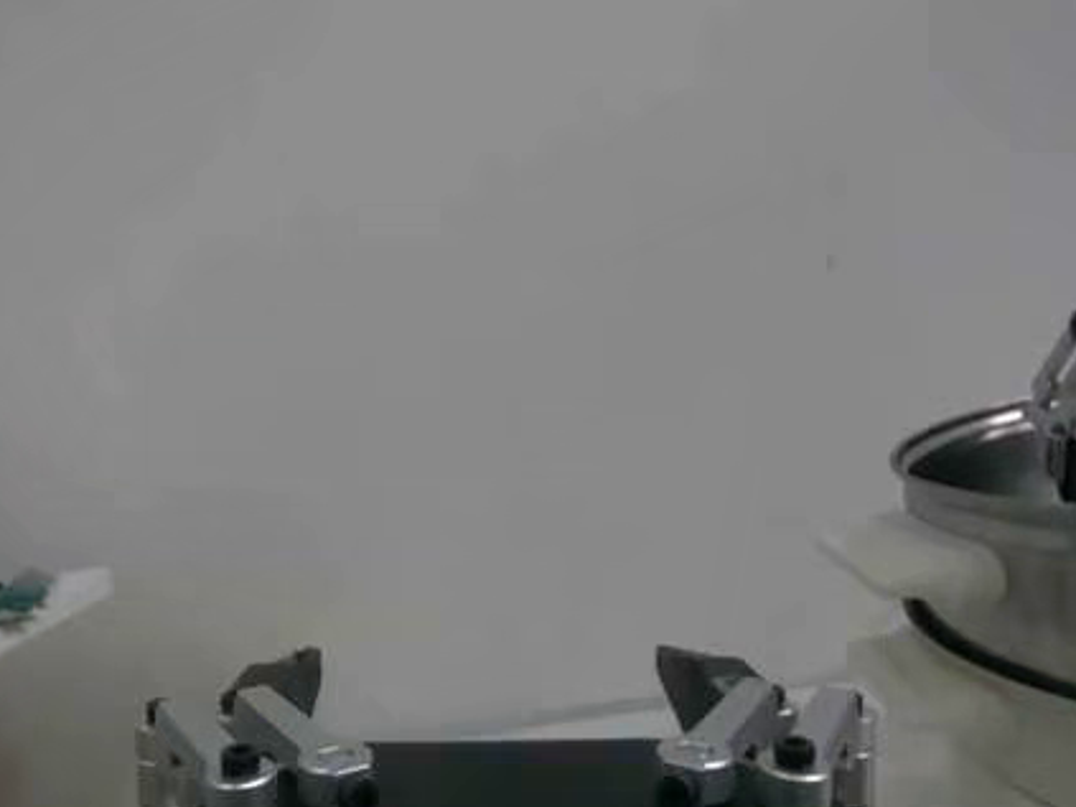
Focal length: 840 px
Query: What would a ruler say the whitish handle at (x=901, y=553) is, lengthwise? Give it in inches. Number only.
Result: 3.0
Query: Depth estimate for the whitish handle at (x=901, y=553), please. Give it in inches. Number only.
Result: 13.7
